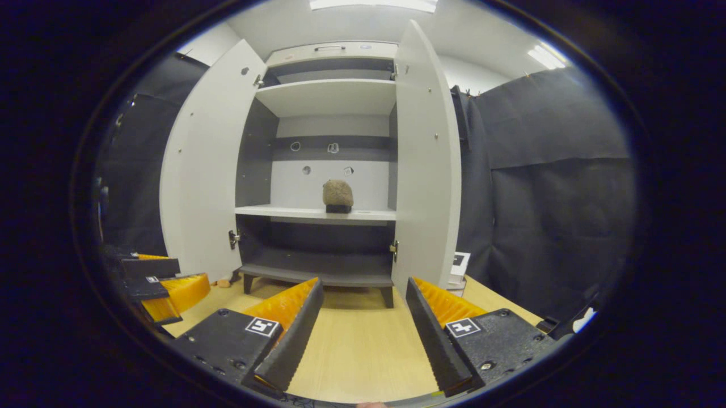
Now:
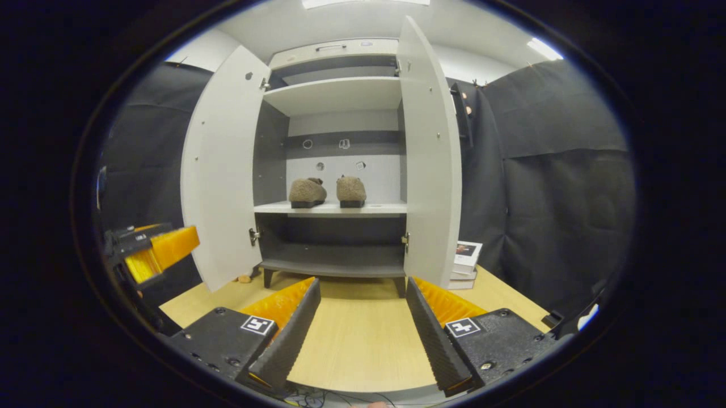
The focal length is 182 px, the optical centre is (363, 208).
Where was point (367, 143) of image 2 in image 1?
[356, 148]
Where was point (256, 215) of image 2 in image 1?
[237, 217]
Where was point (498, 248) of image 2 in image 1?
[484, 258]
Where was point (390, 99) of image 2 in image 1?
[383, 104]
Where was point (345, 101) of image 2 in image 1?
[337, 104]
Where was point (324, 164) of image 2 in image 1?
[310, 168]
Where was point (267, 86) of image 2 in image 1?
[261, 83]
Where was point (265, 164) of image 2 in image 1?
[251, 163]
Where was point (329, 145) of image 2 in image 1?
[317, 149]
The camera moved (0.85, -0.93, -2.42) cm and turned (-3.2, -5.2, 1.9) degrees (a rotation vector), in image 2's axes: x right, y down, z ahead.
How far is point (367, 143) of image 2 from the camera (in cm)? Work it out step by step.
In image 1: (356, 148)
Lens distortion: too large to triangulate
Estimated depth ≈ 70.3 cm
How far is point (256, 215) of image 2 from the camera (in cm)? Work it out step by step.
In image 1: (237, 217)
Lens distortion: too large to triangulate
Estimated depth ≈ 51.0 cm
